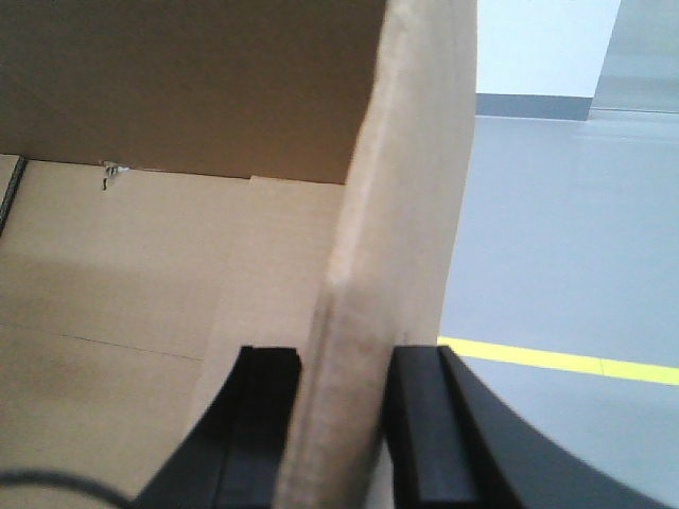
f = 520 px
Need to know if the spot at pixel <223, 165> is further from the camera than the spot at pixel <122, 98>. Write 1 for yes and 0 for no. 1
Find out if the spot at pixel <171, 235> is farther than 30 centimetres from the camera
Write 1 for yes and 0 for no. 1
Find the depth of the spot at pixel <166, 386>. 33.6 centimetres
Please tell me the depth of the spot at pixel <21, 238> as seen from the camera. 39.6 centimetres
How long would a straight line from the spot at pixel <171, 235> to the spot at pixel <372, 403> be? 30.8 centimetres
